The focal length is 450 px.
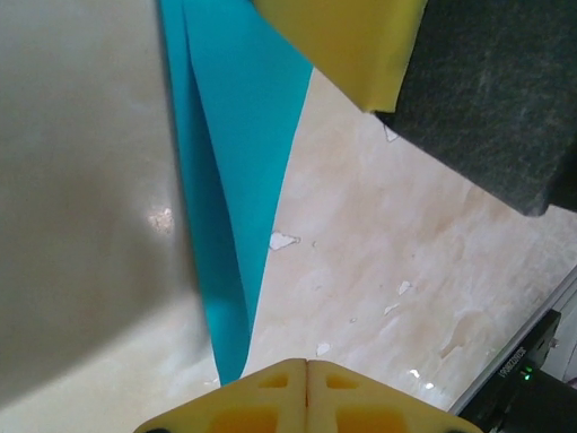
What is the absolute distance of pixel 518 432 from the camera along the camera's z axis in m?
0.35

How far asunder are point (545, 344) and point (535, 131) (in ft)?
1.40

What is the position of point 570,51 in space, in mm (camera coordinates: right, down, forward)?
(41, -24, 62)

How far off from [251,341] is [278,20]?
0.282 ft

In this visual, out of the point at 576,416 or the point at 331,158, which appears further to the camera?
the point at 576,416

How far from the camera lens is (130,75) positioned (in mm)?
79

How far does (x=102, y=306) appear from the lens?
0.300 feet

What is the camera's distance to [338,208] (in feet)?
0.44

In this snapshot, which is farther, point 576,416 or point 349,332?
point 576,416

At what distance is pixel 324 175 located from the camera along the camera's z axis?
0.12m

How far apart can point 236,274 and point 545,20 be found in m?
0.08

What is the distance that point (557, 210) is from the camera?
0.31 m

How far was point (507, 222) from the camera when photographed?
0.24m

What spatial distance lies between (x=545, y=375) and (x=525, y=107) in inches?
14.67

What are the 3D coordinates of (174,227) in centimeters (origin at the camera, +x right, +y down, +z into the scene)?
(-2.5, 0.2, 9.7)

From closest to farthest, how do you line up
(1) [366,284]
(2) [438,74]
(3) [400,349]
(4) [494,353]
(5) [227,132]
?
(2) [438,74] < (5) [227,132] < (1) [366,284] < (3) [400,349] < (4) [494,353]

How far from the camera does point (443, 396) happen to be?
0.27m

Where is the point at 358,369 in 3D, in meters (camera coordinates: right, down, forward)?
(0.029, 0.062, 0.180)

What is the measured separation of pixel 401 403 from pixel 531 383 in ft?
1.14

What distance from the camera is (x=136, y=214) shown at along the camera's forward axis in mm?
90

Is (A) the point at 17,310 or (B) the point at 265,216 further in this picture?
(B) the point at 265,216

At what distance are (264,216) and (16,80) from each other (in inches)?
2.35

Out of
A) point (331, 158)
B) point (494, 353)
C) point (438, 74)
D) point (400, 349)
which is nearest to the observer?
point (438, 74)
